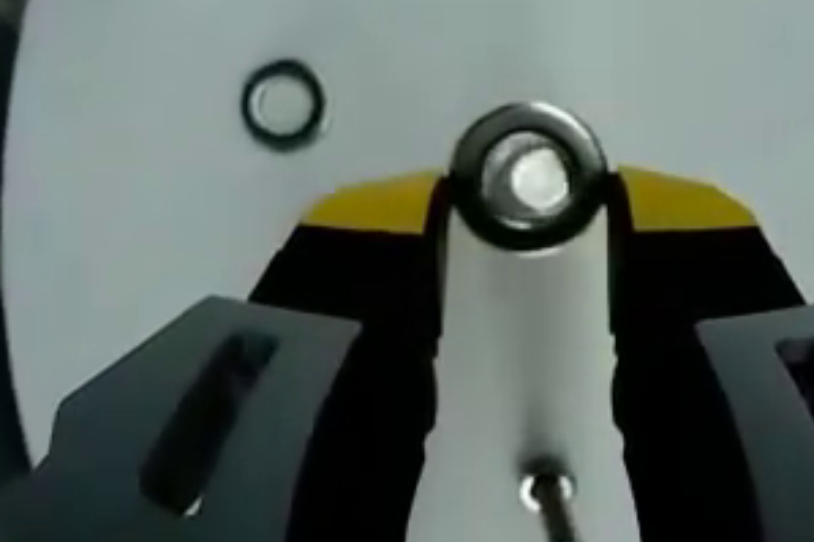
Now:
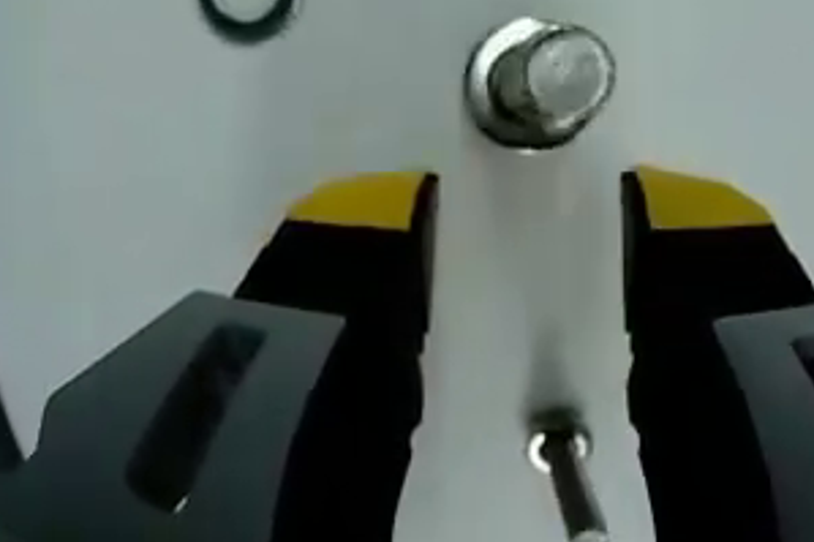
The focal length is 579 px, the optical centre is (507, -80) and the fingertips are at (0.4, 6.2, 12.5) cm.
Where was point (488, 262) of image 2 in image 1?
[486, 315]
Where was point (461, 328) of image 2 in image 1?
[459, 378]
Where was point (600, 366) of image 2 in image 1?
[581, 414]
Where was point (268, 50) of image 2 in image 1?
[302, 157]
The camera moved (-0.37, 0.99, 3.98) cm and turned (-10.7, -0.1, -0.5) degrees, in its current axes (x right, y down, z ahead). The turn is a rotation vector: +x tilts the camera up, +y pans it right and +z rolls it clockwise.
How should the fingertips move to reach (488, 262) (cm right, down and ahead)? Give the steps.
Same point in image 1: (486, 315)
Lens distortion: too large to triangulate
Estimated depth ≈ 14.5 cm
Right of the camera ≈ -0.5 cm
Down from the camera ≈ 9.8 cm
Offset = (right, down, depth) - fingertips = (-0.5, 9.8, 14.5) - (0.4, 6.2, 12.5) = (-0.9, 3.6, 2.0) cm
Between the fingers? no
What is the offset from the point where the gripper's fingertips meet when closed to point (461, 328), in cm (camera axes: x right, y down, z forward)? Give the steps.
Same point in image 1: (459, 378)
Lens distortion: too large to triangulate
Estimated depth ≈ 13.7 cm
Right of the camera ≈ -1.3 cm
Down from the camera ≈ 11.8 cm
Offset = (right, down, depth) - fingertips = (-1.3, 11.8, 13.7) - (0.4, 6.2, 12.5) = (-1.7, 5.6, 1.2) cm
Between the fingers? no
